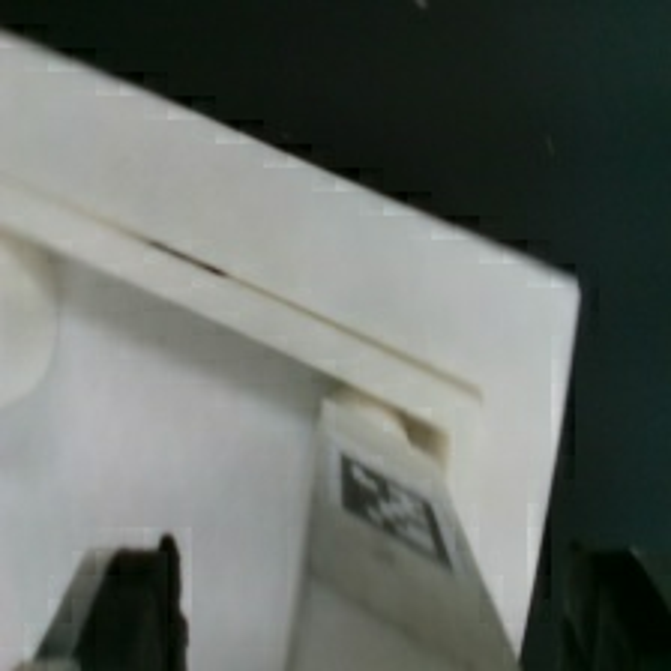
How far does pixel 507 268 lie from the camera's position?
0.394ft

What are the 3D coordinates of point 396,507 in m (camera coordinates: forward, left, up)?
(0.098, -0.012, -0.021)

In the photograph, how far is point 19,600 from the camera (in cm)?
15.5

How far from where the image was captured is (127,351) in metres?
0.15

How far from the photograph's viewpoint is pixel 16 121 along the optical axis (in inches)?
4.71

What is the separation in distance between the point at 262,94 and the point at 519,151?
7.9cm

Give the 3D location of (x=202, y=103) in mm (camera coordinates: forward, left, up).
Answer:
(145, 42, 39)

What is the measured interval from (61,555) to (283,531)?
7.2cm

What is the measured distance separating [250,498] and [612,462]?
11.6 centimetres

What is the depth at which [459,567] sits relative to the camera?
90 mm

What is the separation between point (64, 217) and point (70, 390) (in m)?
0.04

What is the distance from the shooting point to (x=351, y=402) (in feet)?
0.42

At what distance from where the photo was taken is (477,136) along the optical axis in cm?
14.5

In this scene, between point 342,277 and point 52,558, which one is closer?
point 342,277

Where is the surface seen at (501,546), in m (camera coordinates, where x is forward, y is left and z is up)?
(0.124, -0.042, -0.032)

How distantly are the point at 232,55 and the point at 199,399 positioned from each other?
2.39 inches

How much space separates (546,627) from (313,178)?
0.11 m

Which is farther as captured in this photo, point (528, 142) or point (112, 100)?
point (528, 142)

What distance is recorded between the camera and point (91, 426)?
0.15 meters

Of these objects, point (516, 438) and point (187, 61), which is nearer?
point (516, 438)

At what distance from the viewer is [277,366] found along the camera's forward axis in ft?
0.49
